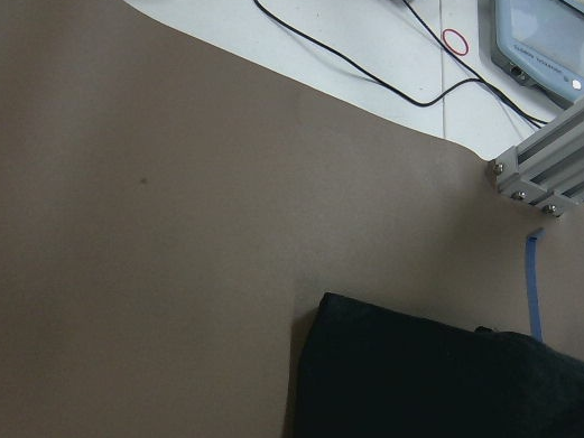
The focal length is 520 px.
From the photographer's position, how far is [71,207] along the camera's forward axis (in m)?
0.263

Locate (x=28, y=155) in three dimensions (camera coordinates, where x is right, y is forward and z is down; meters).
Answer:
(-0.131, 0.266, -0.032)

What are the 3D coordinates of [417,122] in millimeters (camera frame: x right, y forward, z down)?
(136, 563, -104)

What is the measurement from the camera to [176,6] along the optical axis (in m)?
0.492

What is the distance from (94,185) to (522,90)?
0.591 m

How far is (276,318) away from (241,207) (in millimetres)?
67

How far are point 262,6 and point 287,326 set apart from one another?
379 millimetres

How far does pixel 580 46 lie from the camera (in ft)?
2.425

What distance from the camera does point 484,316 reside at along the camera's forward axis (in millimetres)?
342

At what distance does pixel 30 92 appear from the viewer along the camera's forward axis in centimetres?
28.1

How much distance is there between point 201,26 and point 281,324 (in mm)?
327

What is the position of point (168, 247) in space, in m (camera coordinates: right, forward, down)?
(-0.064, 0.274, 0.015)

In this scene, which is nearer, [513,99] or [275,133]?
[275,133]

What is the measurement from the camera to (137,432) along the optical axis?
9.06 inches

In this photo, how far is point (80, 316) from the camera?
9.54 inches

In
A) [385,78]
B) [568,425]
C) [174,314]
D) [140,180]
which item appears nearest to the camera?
[174,314]

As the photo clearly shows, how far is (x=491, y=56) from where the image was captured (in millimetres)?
681

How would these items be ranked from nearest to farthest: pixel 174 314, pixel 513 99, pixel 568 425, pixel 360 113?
pixel 174 314 → pixel 568 425 → pixel 360 113 → pixel 513 99

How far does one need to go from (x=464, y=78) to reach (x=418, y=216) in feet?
1.145

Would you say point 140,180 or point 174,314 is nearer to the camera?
point 174,314

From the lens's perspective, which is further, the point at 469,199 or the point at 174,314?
the point at 469,199

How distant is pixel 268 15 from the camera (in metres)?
0.539

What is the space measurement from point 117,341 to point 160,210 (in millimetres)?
73
